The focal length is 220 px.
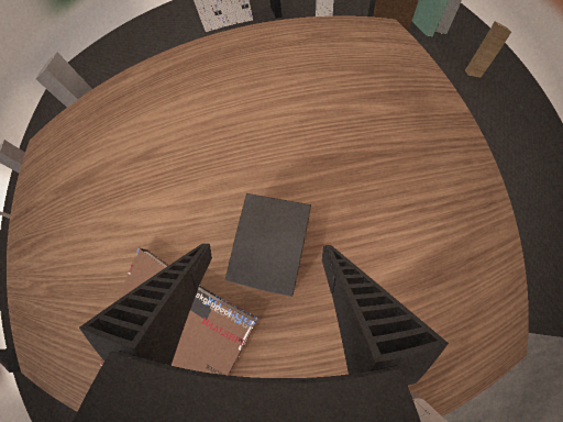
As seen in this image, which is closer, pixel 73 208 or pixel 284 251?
pixel 284 251

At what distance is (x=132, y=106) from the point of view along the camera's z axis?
0.295 meters

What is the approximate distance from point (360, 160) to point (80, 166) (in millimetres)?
440

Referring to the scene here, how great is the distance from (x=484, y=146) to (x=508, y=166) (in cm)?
179.5

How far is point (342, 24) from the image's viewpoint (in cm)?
31.3

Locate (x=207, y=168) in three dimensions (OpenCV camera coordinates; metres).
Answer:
(-0.085, -0.049, 0.245)

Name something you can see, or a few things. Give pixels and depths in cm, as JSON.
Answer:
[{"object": "box", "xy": [268, 244], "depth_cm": 17.3}]

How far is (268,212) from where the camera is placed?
0.180 meters

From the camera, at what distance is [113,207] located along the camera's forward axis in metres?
0.244

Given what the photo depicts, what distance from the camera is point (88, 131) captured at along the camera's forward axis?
0.974 feet

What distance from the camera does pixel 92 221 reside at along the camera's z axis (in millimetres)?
242

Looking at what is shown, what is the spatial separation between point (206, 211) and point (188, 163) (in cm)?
6.8

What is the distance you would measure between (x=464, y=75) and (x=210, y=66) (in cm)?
247.1

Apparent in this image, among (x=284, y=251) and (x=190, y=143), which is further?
(x=190, y=143)

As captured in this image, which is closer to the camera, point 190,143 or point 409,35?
point 190,143

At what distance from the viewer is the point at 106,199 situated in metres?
0.249

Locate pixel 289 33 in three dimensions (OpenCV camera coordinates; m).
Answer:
(0.015, -0.315, 0.310)

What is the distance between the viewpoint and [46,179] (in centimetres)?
28.4
